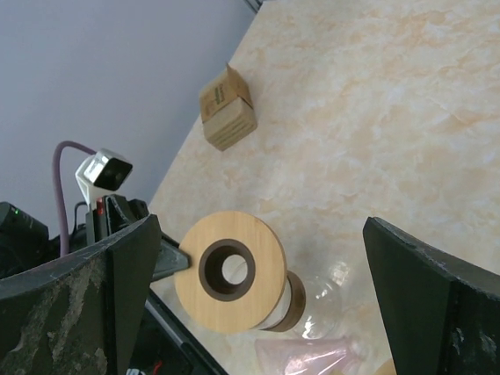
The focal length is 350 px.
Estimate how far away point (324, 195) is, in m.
0.52
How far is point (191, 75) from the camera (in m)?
0.84
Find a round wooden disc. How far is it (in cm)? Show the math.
Location: (228, 315)
Endpoints: (221, 332), (241, 213)
Apparent span = √((241 - 221)² + (332 - 213)²) = 121 px
Physical span ≈ 11.8 cm
Depth = focal length · physical span / apparent span = 350 · 11.8 / 121 = 34.1 cm
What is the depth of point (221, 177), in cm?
68.0
